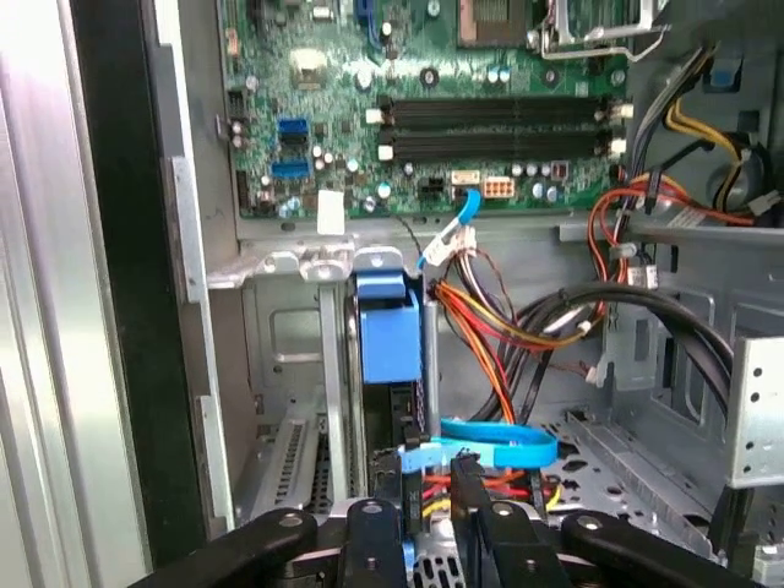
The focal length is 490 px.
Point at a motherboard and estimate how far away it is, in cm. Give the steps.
Position in the image: (390, 107)
Edge pixels: (227, 109), (616, 109)
Span in the image = 616 - 227 = 389 px
Physical span ≈ 23.1 cm
Distance from the camera = focal length × physical span / span in the image = 490 × 23.1 / 389 = 29.1 cm
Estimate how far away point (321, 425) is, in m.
0.32
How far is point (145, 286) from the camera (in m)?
0.15
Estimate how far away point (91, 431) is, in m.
0.33
